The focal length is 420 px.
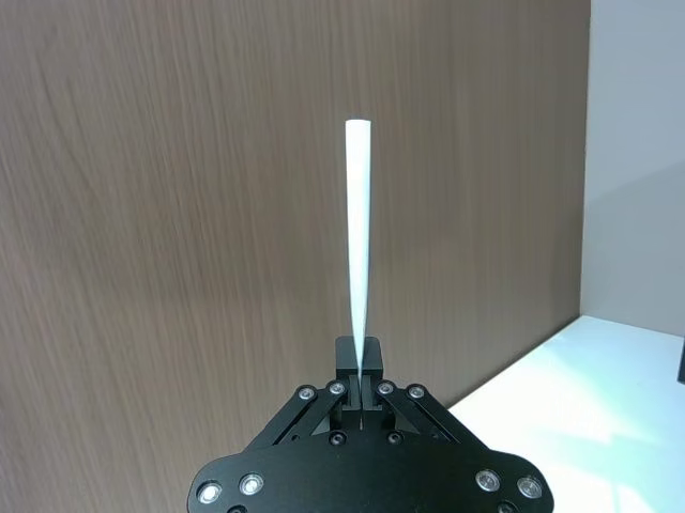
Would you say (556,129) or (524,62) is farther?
(556,129)

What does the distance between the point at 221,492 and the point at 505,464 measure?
67 mm

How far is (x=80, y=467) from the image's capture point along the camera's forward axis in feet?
0.874

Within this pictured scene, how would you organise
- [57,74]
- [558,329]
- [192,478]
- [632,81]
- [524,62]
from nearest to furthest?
[57,74] < [192,478] < [524,62] < [632,81] < [558,329]

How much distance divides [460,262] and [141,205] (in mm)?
329

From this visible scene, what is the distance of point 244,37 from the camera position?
0.272 meters

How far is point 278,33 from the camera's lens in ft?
0.937

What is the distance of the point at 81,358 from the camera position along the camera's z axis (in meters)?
0.255

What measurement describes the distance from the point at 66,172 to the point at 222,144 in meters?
0.091

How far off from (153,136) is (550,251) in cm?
53.5

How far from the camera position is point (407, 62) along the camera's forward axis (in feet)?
1.181

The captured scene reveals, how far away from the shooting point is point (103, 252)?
0.821ft

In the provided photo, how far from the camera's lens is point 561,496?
1.241ft

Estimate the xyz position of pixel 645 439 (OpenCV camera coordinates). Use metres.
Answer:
(0.314, 0.185, 0.433)

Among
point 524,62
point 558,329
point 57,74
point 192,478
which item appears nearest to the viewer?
point 57,74

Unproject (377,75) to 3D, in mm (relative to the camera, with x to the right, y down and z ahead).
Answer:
(28, -152, 343)

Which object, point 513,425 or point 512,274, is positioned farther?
point 512,274

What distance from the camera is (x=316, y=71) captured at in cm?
30.9

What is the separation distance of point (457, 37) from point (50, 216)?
0.364 metres

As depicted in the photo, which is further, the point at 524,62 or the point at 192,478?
the point at 524,62

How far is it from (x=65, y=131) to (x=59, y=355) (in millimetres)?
129

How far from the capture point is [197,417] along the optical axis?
0.309 m

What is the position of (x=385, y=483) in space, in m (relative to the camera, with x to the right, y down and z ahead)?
(0.010, 0.051, 0.097)
